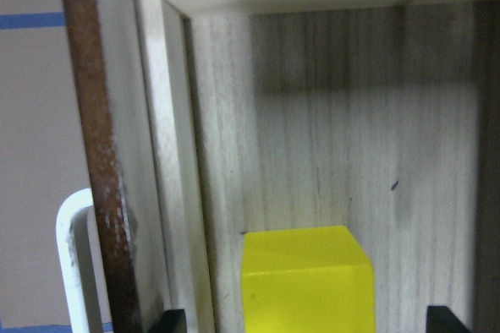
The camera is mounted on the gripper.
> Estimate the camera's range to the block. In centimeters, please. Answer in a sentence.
Looking through the camera, the block is about 14.5 centimeters away.
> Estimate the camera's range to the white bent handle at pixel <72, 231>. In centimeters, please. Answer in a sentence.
Looking through the camera, the white bent handle at pixel <72, 231> is about 15.6 centimeters away.
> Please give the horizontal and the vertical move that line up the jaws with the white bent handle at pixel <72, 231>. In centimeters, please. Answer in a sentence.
The planar move that aligns the end effector with the white bent handle at pixel <72, 231> is 9.2 centimeters left and 3.6 centimeters up.
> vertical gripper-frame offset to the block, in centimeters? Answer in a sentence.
On the wrist cam picture, the block is away from where the fingers aim, vertically, by 2.1 centimeters up.
